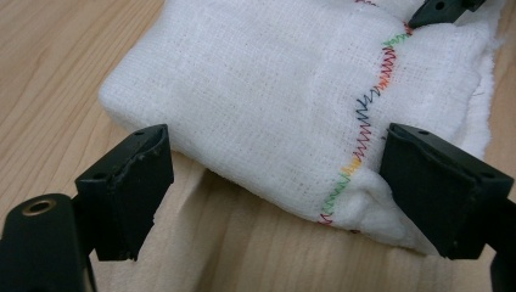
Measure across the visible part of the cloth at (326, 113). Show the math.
True span: about 14.3 cm
Endpoints: (100, 90), (489, 130)
Apparent span = sqrt((489 - 100)^2 + (130 - 90)^2) = 391 px
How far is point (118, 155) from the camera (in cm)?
7.2
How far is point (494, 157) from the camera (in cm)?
10.8
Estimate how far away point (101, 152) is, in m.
0.120
